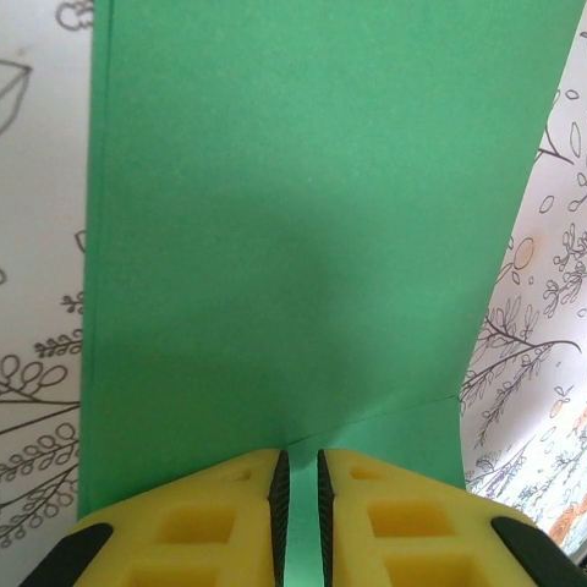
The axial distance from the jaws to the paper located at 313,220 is 0.005 m.
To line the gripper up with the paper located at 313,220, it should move 0.002 m to the right and 0.049 m up.
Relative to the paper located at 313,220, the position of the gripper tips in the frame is lower.
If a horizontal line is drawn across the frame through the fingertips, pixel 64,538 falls below it.
